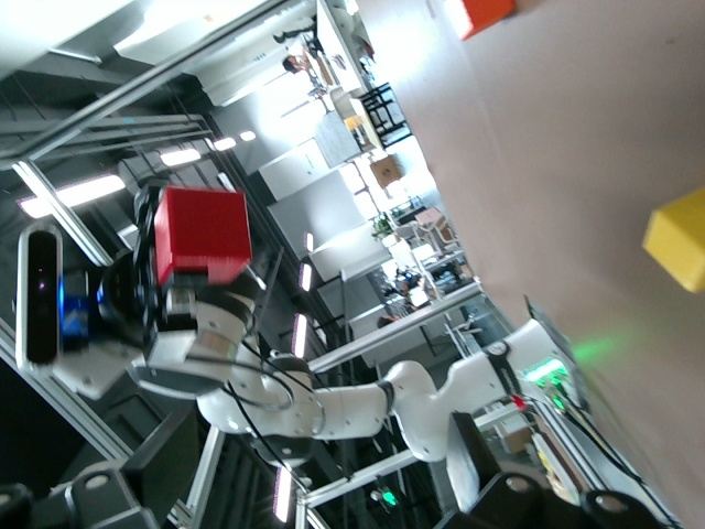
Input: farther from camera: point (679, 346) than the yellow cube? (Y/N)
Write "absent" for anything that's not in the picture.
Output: Y
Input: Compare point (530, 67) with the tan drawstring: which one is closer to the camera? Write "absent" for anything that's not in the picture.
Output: absent
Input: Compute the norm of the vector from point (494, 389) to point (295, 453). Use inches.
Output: 17.3 in
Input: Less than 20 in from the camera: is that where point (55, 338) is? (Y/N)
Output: Y
